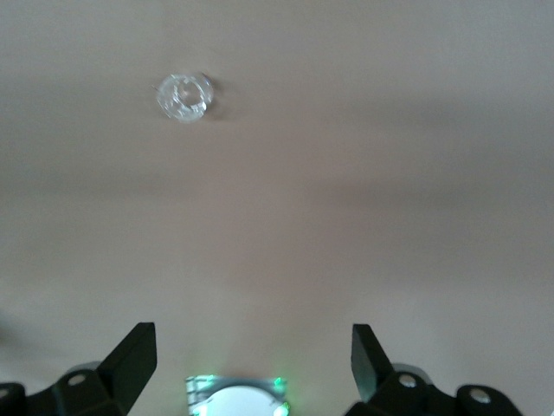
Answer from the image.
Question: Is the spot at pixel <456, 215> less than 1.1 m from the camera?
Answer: yes

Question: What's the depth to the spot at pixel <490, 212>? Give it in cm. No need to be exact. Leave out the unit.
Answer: 48

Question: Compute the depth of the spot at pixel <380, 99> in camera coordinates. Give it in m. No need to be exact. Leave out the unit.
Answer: 0.41

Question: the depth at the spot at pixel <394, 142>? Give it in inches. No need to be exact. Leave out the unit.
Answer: 17

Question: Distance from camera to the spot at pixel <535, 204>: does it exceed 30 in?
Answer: no

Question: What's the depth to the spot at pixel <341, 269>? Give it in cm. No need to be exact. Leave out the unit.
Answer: 53

